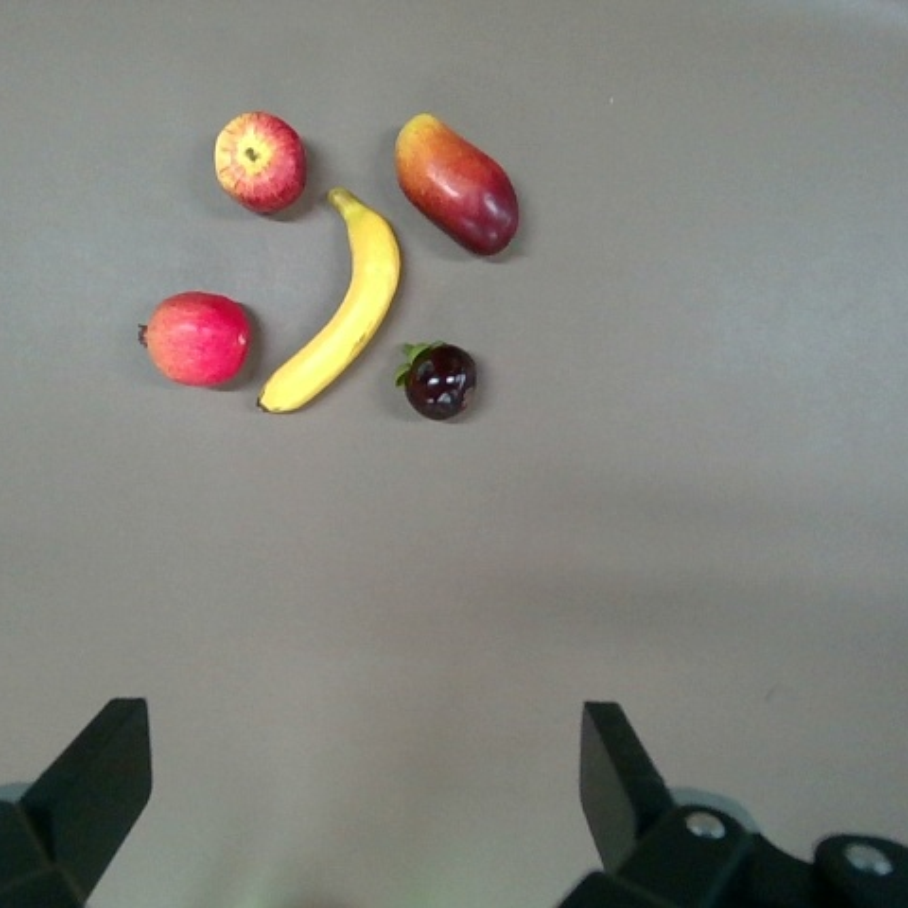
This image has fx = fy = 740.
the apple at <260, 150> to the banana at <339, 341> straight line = 15.4cm
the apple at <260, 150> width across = 6.7cm
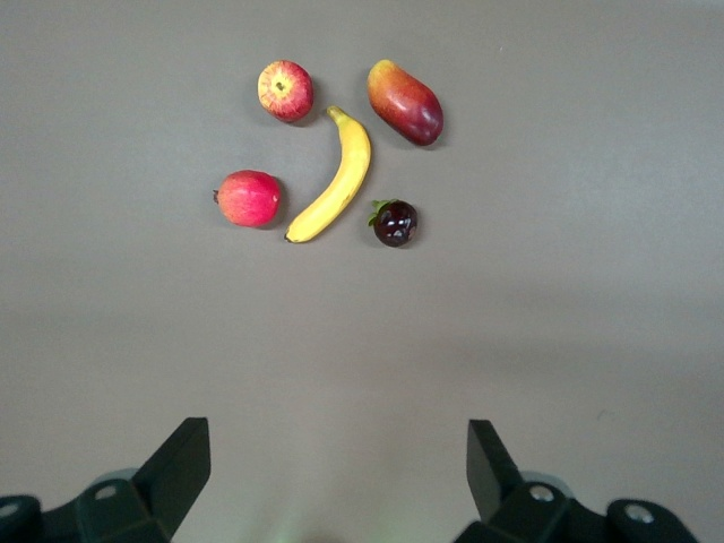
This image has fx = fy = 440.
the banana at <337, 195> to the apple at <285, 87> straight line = 14.6cm
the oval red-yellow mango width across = 6.3cm
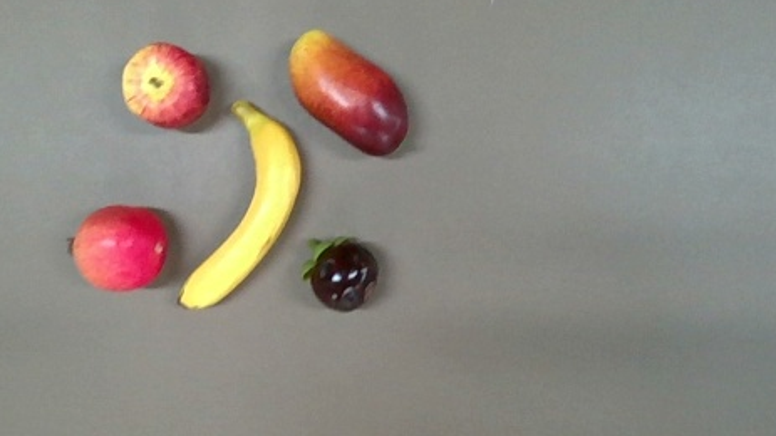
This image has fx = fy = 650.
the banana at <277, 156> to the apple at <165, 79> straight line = 11.1cm
